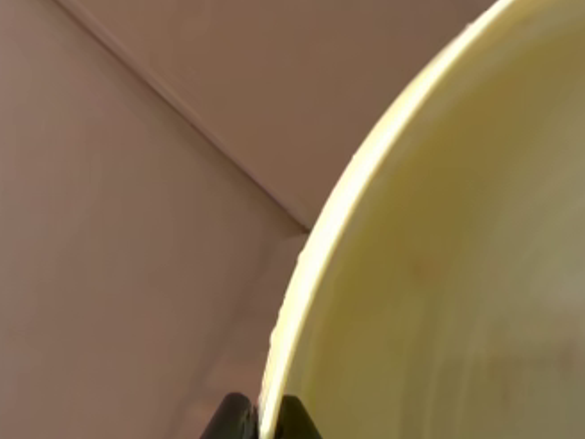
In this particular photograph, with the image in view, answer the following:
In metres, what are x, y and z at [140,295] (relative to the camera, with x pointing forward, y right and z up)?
(0.767, -0.205, -0.101)

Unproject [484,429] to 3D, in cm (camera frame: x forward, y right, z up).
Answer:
(12.6, 4.1, -4.5)

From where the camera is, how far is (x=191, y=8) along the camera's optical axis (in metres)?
0.617

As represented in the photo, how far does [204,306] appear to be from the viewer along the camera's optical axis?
32.22 inches

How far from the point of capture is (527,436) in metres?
0.131

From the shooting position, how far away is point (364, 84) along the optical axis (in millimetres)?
581

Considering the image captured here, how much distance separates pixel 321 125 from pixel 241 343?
0.319m

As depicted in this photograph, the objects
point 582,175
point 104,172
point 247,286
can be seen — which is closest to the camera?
point 582,175

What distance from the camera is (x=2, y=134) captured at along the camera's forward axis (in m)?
0.696

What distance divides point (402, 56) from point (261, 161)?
31.8 centimetres

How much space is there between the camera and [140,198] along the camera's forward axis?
0.784m

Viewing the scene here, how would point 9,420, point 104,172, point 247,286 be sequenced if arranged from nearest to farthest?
1. point 9,420
2. point 104,172
3. point 247,286

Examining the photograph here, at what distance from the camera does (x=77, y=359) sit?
71.2 cm

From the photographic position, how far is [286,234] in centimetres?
89.1

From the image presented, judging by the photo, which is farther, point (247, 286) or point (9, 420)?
point (247, 286)

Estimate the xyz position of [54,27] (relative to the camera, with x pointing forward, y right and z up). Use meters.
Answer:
(0.748, -0.315, 0.254)

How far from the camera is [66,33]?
75.5 centimetres

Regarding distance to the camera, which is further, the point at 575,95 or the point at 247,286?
the point at 247,286

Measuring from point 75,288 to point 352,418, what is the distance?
0.677m

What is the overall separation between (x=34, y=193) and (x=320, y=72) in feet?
1.265

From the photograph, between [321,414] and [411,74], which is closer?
[321,414]

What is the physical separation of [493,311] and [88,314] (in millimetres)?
680

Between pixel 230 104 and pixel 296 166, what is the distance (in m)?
0.120
